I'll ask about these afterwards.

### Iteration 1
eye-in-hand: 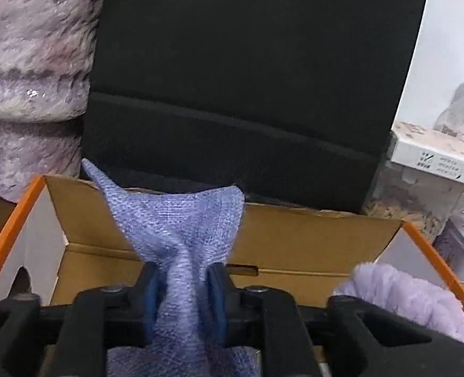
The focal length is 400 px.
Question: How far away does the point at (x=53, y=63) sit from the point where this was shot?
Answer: 28.5cm

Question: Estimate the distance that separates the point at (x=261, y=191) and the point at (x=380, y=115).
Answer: 11.9cm

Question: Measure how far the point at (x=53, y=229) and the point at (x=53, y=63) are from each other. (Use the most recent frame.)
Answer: 13.5cm


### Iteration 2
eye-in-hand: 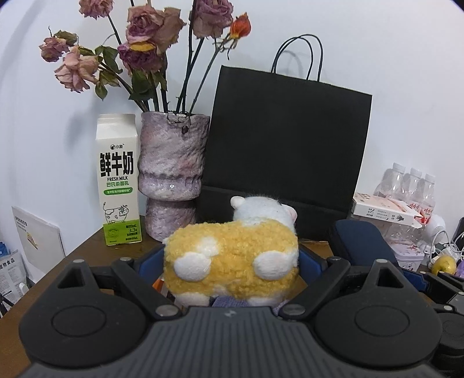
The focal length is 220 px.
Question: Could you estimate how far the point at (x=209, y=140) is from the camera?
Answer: 33.3cm

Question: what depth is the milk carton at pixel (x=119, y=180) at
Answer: 32.7cm

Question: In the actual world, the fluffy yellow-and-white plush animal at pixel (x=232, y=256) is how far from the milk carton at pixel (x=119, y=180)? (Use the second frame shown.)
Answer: 28.4cm


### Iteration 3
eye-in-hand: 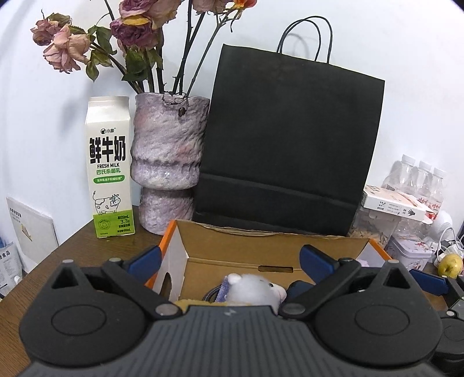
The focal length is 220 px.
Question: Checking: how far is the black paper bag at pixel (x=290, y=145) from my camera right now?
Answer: 29.2cm


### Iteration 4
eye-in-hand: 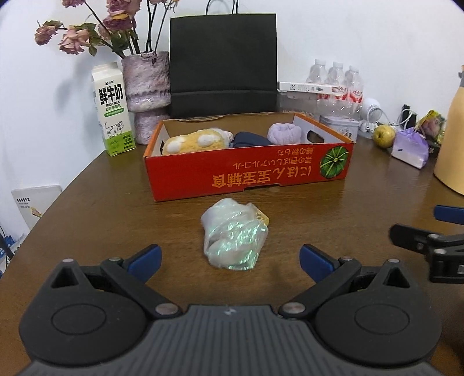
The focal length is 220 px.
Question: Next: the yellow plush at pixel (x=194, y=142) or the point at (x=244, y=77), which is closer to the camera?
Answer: The yellow plush at pixel (x=194, y=142)


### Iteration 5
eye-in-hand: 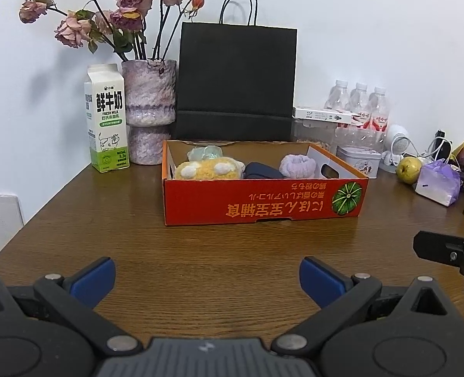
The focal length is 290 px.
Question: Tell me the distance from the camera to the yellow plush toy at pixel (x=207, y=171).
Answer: 43.0cm

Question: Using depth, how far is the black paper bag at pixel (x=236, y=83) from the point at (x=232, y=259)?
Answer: 39.5cm

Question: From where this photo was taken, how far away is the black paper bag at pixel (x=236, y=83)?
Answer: 58.9cm

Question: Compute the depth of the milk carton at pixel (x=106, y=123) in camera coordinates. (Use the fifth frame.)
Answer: 55.2cm

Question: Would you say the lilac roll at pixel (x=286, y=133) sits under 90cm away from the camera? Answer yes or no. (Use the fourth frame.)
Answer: Yes

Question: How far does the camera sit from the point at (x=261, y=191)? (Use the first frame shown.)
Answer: 34.0cm

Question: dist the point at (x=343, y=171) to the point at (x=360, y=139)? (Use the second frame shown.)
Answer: 6.0cm

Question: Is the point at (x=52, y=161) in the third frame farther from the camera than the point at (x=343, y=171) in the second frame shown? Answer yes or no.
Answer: Yes

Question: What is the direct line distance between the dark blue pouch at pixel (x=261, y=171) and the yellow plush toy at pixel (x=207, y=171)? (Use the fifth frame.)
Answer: 11.7cm

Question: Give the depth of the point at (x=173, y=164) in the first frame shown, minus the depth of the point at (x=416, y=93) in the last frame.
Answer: -38.9cm

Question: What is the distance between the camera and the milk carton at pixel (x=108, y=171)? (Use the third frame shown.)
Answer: 29.3cm

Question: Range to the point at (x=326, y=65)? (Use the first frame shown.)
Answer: 29.4cm

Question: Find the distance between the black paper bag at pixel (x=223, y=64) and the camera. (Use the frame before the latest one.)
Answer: 43.6cm

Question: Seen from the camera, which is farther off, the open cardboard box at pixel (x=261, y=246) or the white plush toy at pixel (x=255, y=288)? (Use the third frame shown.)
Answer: The open cardboard box

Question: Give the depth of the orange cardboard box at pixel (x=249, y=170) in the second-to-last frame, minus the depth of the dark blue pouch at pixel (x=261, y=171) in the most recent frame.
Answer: -20.6cm

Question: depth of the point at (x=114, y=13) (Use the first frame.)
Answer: 27.7cm

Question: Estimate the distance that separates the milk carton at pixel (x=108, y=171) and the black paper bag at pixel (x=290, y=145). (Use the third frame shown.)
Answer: 27.2cm

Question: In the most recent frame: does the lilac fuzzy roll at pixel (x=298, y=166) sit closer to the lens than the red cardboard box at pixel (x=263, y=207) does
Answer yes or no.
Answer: No

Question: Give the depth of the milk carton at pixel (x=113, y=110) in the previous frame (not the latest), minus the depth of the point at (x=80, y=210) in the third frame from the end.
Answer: -9.6cm

